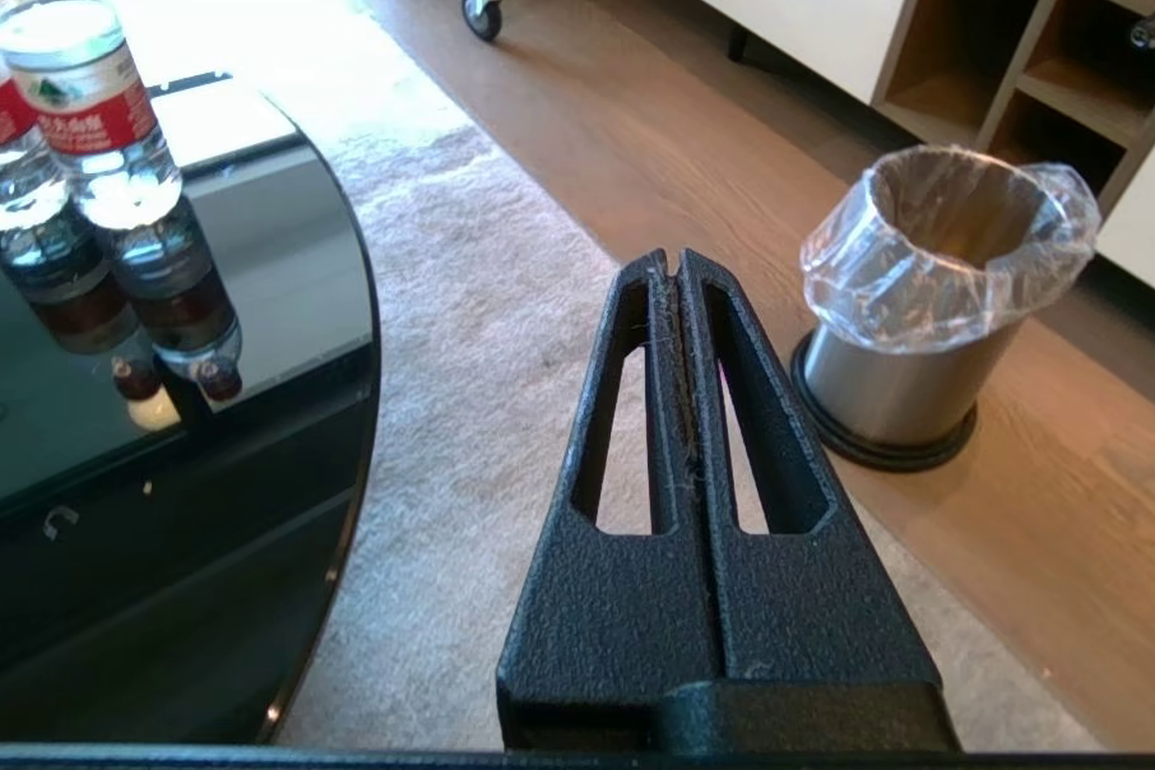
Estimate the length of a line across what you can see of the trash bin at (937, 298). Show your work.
Physical size ≈ 22.3 cm
Edge pixels: (823, 221), (1007, 346)
Apparent size = √((1007 - 823)² + (346 - 221)²) = 222 px
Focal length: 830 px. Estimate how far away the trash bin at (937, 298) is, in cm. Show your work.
Depth = focal length · physical size / apparent size = 830 · 22.3 / 222 = 83.4 cm
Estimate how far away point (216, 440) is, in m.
0.421
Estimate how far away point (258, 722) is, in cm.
33.3
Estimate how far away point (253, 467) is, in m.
0.412
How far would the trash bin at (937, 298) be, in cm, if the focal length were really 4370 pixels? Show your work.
Depth = focal length · physical size / apparent size = 4370 · 22.3 / 222 = 439.0 cm
